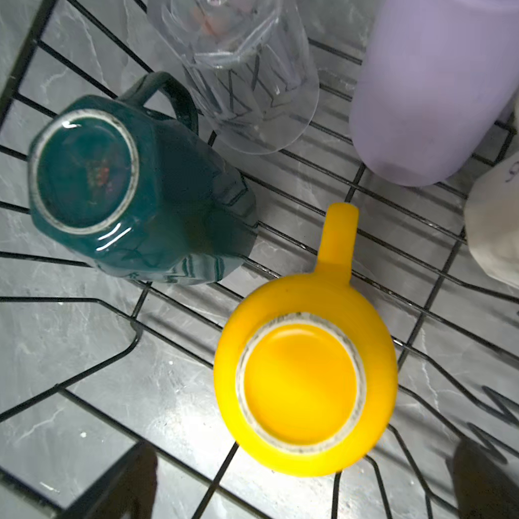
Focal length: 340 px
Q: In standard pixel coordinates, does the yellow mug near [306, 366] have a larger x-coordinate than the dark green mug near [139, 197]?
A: Yes
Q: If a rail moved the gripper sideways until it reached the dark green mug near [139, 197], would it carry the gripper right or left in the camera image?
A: Left
